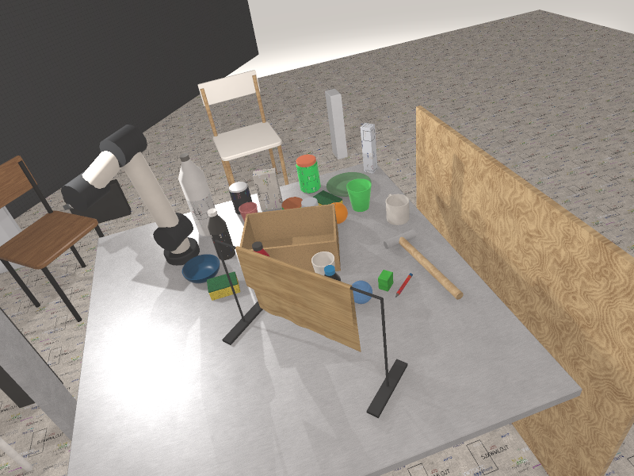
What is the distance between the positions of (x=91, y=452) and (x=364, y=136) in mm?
1346

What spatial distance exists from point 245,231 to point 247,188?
0.950 feet

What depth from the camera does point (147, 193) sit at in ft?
4.66

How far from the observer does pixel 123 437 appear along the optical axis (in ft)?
3.55

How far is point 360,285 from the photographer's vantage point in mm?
1276

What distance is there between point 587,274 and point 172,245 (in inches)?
48.59

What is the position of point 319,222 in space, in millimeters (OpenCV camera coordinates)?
(9, -53, 1553)

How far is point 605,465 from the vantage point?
53.56 inches

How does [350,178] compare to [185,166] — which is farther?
[350,178]

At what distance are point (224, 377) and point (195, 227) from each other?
71.9 cm

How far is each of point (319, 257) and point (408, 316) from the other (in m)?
0.31

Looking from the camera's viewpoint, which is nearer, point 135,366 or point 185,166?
point 135,366

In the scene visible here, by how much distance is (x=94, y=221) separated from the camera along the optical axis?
2.68 meters

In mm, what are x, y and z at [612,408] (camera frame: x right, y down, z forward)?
(817, 471, 1254)

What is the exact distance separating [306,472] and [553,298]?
2.932 ft

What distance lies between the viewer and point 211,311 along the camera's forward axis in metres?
1.37

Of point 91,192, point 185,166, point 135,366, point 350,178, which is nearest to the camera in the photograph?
point 135,366

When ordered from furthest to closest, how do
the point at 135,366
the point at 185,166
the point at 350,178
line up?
1. the point at 350,178
2. the point at 185,166
3. the point at 135,366

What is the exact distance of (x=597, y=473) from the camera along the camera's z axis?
4.628 ft

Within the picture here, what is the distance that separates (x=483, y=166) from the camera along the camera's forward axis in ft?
5.00

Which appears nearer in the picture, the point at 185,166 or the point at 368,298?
the point at 368,298

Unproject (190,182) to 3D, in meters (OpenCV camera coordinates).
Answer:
(-0.426, -0.188, 1.531)

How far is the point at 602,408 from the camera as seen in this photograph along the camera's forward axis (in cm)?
129.5
